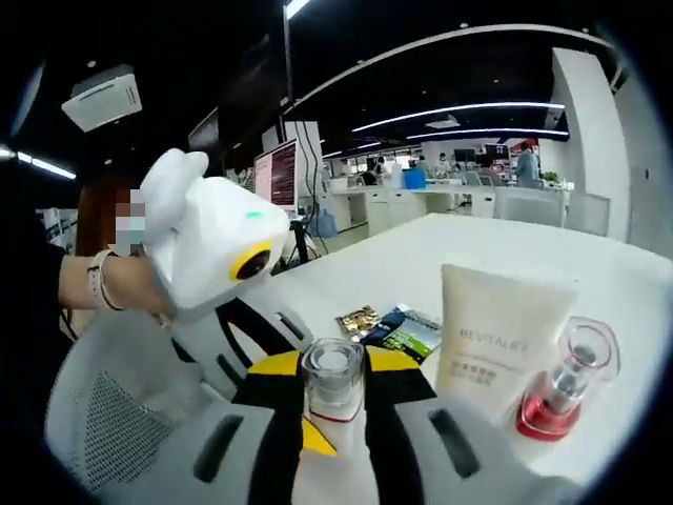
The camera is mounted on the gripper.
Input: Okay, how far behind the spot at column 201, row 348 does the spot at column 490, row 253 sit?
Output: 41.4 cm
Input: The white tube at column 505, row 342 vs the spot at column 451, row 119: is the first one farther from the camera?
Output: nope
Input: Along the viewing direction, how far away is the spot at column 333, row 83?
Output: 286.4 cm
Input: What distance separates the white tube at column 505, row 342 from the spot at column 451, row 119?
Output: 559.8 cm
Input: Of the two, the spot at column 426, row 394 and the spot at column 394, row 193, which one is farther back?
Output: the spot at column 394, row 193
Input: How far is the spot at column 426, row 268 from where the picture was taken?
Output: 49.6 cm
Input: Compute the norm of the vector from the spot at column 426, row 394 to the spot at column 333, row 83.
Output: 396.6 cm
